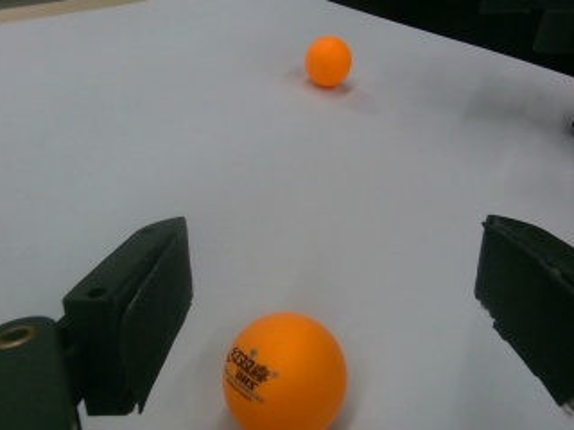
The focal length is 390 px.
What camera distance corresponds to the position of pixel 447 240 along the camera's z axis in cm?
21.6

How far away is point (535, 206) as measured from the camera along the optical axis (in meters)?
0.251

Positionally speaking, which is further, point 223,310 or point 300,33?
point 300,33

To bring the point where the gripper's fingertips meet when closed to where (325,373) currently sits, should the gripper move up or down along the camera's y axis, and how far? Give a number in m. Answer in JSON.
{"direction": "down", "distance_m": 0.041}

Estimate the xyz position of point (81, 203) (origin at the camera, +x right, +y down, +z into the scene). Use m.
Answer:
(-0.105, -0.006, 0.200)

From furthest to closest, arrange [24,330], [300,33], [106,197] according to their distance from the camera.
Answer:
[300,33], [106,197], [24,330]

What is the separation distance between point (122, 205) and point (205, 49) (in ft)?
0.734

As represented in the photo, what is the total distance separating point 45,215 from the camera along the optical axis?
19.1 cm

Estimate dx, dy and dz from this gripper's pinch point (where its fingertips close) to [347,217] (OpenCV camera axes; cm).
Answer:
(2.1, -0.5, 10.6)

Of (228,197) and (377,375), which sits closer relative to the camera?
(377,375)

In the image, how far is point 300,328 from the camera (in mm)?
121

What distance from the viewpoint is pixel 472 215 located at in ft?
0.771

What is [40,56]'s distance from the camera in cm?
31.3

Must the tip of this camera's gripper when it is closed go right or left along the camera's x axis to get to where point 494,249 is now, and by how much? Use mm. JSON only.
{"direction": "right", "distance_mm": 34}

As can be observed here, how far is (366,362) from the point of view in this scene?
15.6 cm

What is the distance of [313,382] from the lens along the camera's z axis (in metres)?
0.111

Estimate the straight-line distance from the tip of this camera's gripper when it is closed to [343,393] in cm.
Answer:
5.0

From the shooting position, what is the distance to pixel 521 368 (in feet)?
0.536

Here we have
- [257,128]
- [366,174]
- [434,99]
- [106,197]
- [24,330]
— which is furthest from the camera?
[434,99]

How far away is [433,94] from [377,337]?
0.900ft

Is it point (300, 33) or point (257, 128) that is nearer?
point (257, 128)

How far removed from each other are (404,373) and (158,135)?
20.0 cm

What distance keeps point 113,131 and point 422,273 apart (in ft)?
0.673

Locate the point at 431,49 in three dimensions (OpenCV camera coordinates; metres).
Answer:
(0.170, -0.196, 0.452)

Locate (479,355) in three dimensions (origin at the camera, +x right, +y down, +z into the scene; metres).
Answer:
(0.083, 0.061, 0.165)

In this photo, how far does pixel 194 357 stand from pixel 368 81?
300 millimetres

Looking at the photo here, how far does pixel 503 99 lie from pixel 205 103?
28.6 cm
